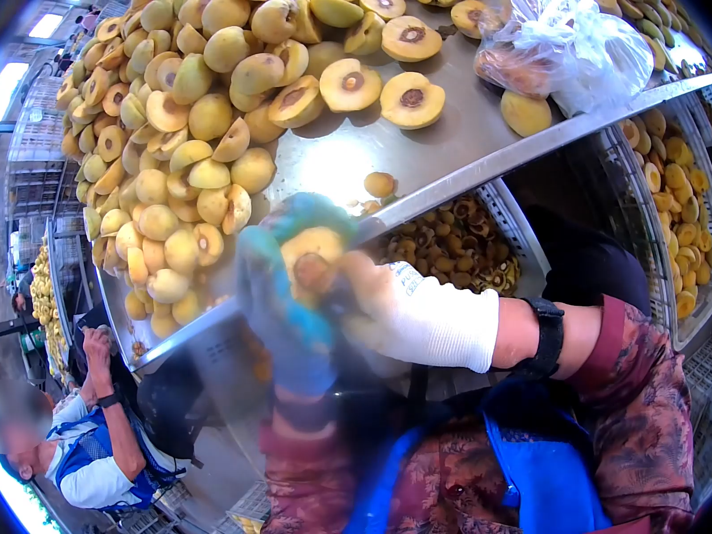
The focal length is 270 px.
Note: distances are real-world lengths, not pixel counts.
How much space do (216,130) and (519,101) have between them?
0.358m

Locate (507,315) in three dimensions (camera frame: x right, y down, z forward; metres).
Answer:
(0.103, 0.033, 0.164)

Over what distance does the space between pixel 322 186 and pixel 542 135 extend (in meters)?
0.243

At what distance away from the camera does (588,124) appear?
17.2 cm

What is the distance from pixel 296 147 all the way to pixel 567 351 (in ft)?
1.140

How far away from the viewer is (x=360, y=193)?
294 mm

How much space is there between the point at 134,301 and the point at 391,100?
625mm

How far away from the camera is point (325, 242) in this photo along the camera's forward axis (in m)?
0.200

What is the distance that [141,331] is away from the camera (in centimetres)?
50.5

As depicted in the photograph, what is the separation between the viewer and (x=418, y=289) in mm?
181

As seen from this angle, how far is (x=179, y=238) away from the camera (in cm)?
32.3

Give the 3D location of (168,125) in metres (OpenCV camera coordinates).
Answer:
(-0.251, -0.190, 0.264)

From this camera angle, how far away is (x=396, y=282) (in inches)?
7.13

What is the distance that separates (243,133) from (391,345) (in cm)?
29.0

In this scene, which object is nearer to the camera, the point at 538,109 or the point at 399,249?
the point at 538,109

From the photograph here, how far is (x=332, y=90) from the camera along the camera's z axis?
248 millimetres

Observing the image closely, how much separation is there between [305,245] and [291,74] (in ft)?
0.715

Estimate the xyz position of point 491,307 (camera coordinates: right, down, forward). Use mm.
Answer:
(93, 27, 171)

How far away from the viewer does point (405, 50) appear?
22.6 cm
